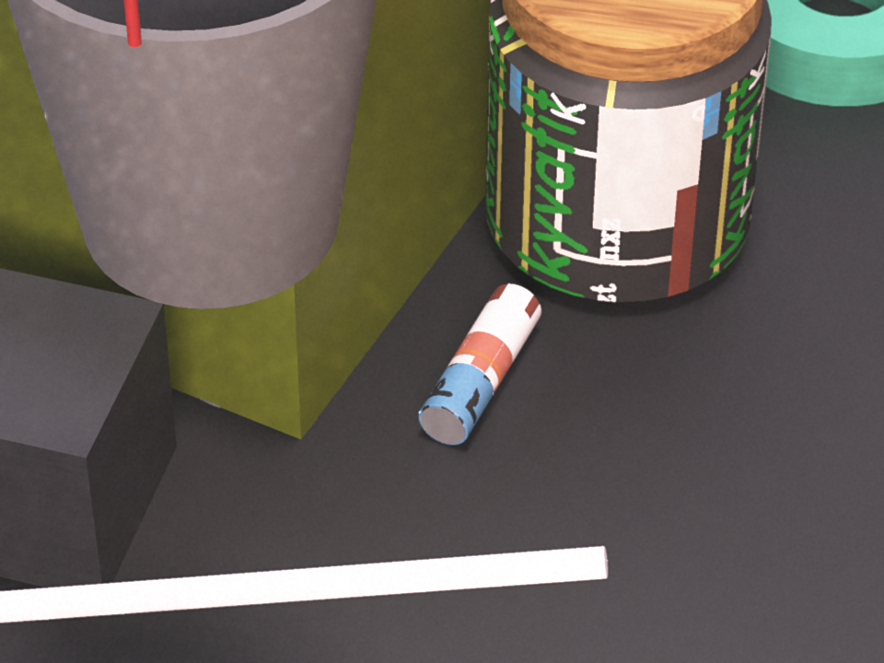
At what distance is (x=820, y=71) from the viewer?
868mm

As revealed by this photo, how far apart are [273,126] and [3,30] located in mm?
193

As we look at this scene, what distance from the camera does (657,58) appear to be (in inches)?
29.61

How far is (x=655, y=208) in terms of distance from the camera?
786 millimetres

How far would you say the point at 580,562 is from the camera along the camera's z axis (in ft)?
1.531

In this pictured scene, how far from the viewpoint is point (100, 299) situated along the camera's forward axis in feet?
2.437

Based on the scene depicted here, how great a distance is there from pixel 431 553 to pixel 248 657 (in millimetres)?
57

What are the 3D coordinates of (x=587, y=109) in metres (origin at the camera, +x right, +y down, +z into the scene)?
(0.038, -0.058, 0.763)

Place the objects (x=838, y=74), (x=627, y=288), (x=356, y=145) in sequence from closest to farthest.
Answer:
(x=356, y=145)
(x=627, y=288)
(x=838, y=74)

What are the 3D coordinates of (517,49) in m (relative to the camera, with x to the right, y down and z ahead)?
(0.020, -0.074, 0.773)

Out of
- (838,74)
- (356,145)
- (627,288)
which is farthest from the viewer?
(838,74)

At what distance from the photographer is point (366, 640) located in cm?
73.6

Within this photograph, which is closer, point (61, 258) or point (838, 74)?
point (61, 258)

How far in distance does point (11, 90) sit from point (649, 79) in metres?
0.163

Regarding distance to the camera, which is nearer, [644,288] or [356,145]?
[356,145]

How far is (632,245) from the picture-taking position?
0.795 m

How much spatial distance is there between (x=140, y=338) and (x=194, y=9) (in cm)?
14.1

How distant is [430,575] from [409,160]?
0.325 metres

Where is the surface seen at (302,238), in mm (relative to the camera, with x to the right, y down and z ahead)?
(-28, -19, 592)

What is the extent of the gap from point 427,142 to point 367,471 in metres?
0.091

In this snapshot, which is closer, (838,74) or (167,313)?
(167,313)

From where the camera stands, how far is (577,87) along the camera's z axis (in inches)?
30.03

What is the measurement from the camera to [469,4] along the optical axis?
78.5 cm
